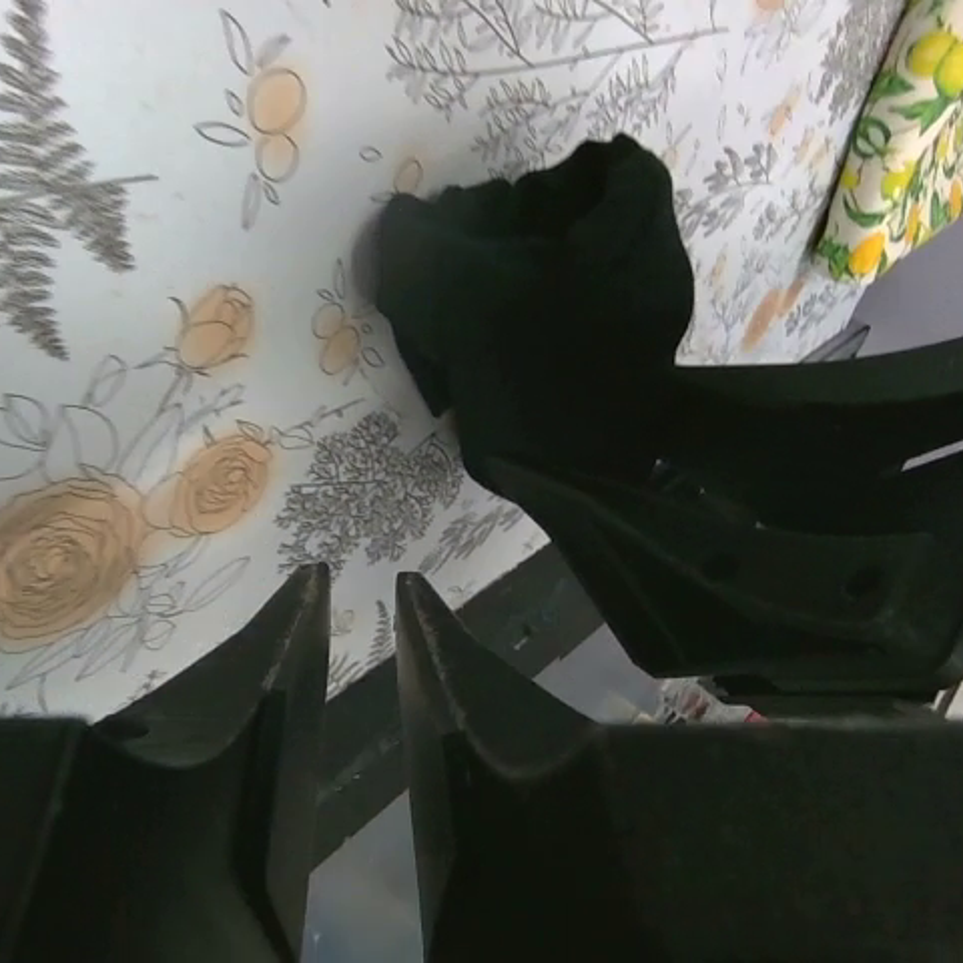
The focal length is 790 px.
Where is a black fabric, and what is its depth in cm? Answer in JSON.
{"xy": [536, 295], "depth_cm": 16.6}
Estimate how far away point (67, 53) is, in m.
0.11
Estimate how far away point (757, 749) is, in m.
0.03
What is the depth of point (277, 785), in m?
0.07
